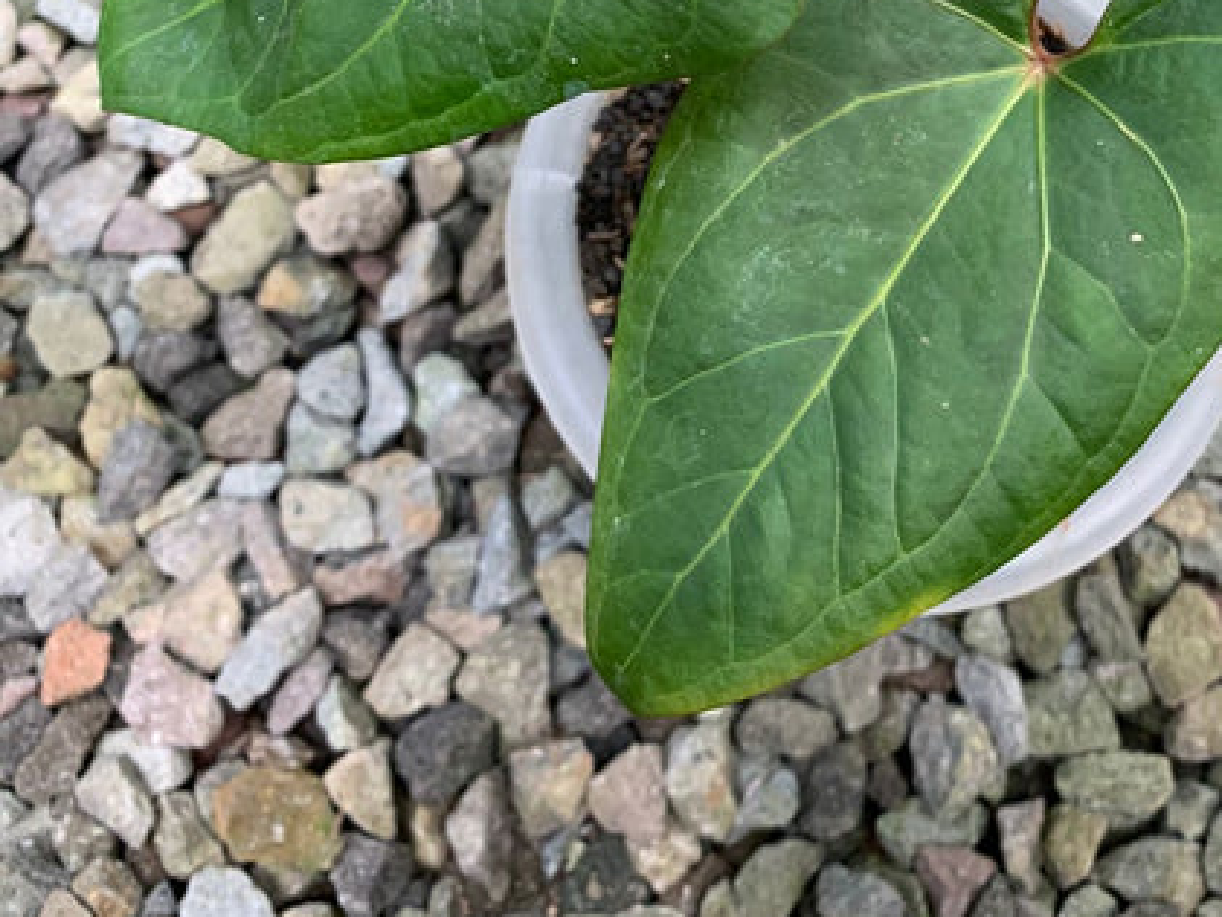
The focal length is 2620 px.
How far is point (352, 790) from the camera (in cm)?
55.0
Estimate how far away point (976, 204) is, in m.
0.412
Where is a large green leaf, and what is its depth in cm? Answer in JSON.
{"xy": [956, 224], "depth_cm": 41.1}
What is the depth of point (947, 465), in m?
0.398
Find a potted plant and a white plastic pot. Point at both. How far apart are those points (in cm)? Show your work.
Potted plant: at (834, 50), depth ≈ 41.8 cm
White plastic pot: at (581, 352), depth ≈ 52.9 cm
Offset across the image ≈ 7.7 cm
Depth offset = 52.9 - 41.8 = 11.1 cm
Total distance = √(offset across the image² + depth offset²) = √(7.7² + 11.1²) = 13.5 cm
